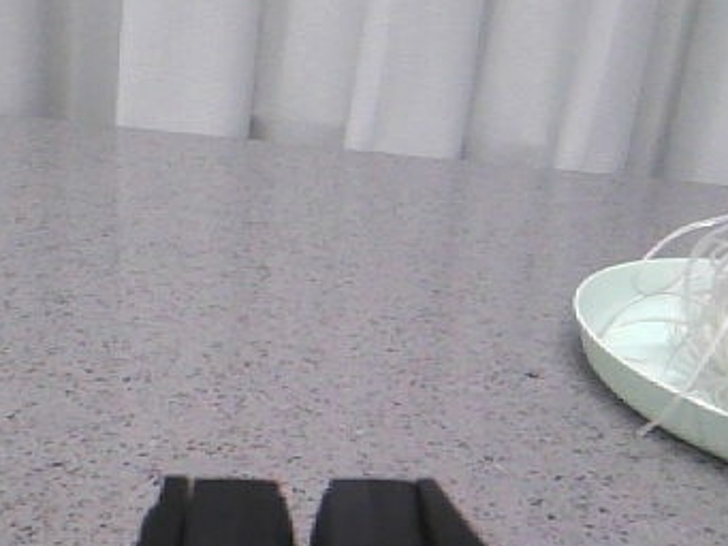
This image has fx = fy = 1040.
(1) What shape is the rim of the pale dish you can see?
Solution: The part of its rim in view is curved, as on a round or oval dish.
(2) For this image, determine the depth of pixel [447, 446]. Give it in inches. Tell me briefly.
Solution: Along the camera's viewing axis, pixel [447, 446] is 13.2 in out.
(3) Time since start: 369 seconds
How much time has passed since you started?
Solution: 369 seconds
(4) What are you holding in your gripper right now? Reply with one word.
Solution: Nothing
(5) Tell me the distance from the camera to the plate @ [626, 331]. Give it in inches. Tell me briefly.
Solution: The plate @ [626, 331] is at a depth of 17.2 in.
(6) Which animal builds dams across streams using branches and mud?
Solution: The beaver
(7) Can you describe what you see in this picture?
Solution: A speckled grey surface with a pale green dish holding clear or whitish strands at the right edge, pale curtains behind, and two dark gripper fingers at the bottom.
